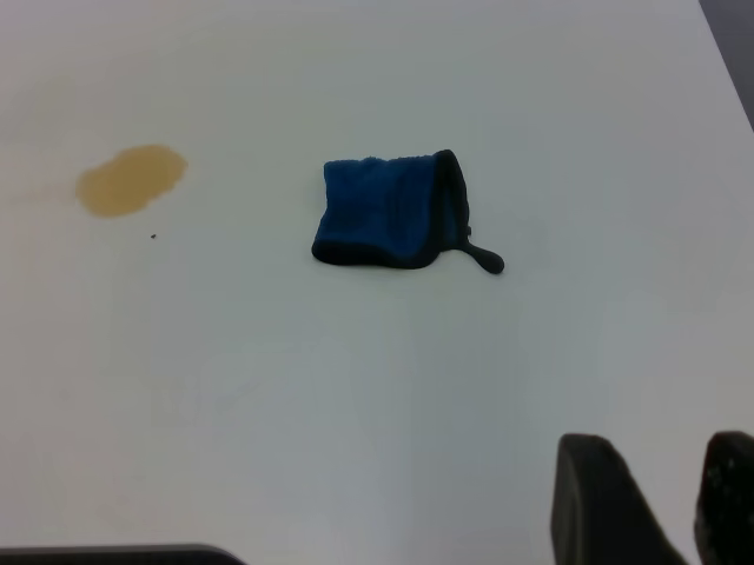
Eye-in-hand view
If a person looks straight into the lens, is the blue rag @ (390, 211) on their right side relative to the tea stain @ (131, 179)?
=> no
Starting at the tea stain @ (131, 179) in the picture, which direction, left or right, leads horizontally to the blue rag @ (390, 211)?
=> right
